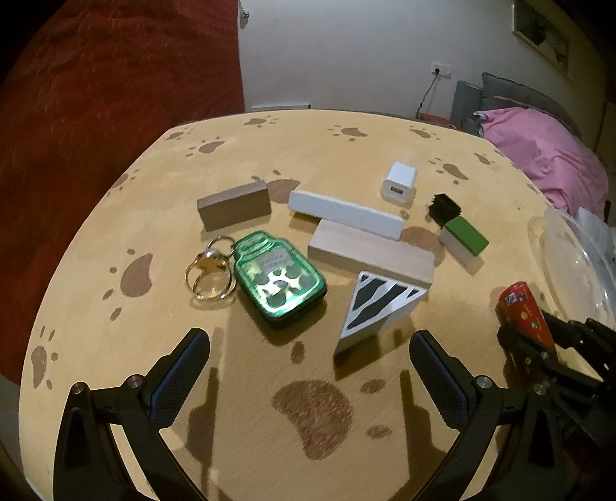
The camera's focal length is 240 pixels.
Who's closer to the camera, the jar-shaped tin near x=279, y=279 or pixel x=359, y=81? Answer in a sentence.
Out of the jar-shaped tin near x=279, y=279 and pixel x=359, y=81, closest to the camera is the jar-shaped tin near x=279, y=279.
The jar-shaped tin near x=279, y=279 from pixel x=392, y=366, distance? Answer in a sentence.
Measured in 3D, the distance from the jar-shaped tin near x=279, y=279 to pixel x=392, y=366 is 3.3 in.
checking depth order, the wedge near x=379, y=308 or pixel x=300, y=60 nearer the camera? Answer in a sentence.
Of the wedge near x=379, y=308 and pixel x=300, y=60, the one in front from the camera's view is the wedge near x=379, y=308.
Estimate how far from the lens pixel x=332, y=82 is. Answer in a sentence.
Pixel x=332, y=82 sits 49.0 in from the camera.
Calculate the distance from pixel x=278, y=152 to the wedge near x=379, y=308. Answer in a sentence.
The actual distance between pixel x=278, y=152 and the wedge near x=379, y=308 is close to 9.6 in.
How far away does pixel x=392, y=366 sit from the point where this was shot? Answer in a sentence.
The camera is separated from pixel x=392, y=366 by 4.8 in.
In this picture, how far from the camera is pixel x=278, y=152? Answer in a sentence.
The range from the camera to pixel x=278, y=152 is 11.0 in.
